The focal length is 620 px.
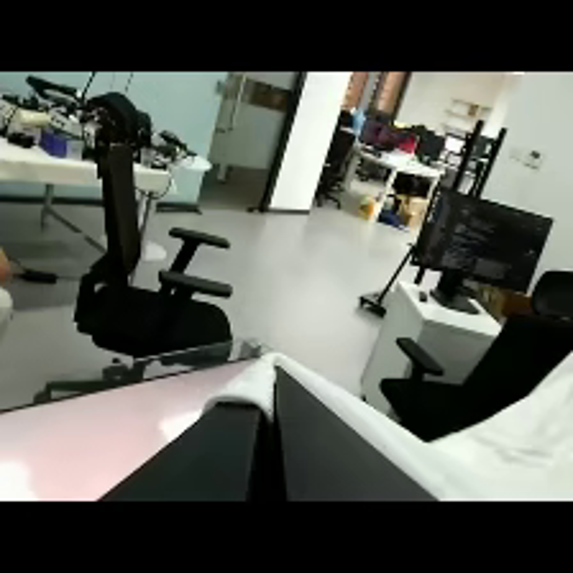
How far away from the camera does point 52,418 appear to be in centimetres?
111.3

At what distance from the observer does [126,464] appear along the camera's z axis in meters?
1.059
